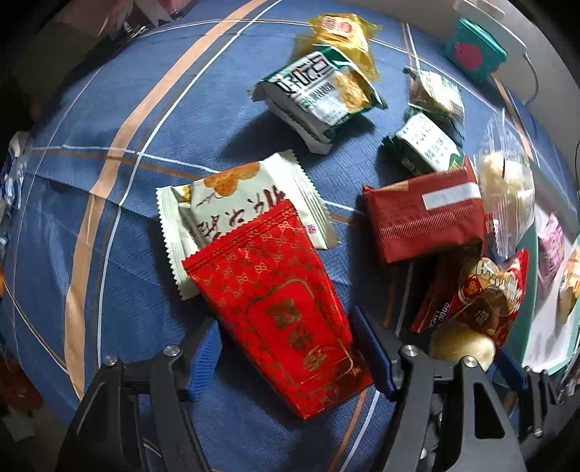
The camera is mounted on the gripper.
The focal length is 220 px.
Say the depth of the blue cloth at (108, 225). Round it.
About 0.12m

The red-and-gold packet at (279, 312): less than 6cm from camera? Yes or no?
No

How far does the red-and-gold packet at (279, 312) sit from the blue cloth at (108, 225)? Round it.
About 0.14m

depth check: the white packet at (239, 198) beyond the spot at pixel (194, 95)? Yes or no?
No

